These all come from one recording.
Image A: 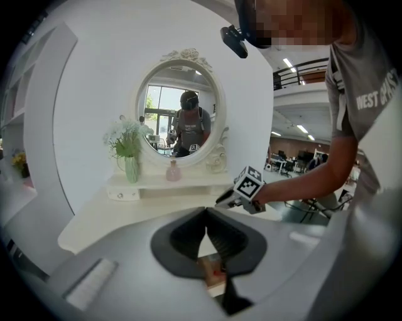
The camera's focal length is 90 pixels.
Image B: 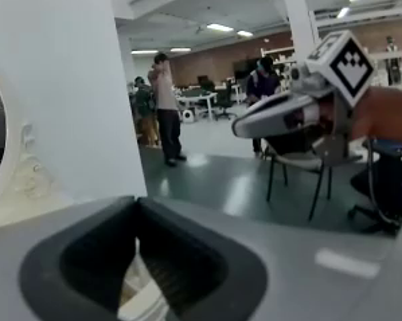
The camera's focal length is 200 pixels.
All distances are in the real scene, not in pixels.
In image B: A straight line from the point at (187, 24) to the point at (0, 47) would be 427.4 centimeters long.
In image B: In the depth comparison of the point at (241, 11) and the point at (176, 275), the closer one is the point at (176, 275).
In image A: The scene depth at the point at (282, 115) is 275.7 centimeters.
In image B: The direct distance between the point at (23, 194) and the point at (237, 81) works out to 528.7 centimeters.
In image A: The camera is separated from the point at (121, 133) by 27.9 centimeters.
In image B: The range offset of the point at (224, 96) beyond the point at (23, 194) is 478.4 centimeters.
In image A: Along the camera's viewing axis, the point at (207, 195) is 54.2 centimeters out.
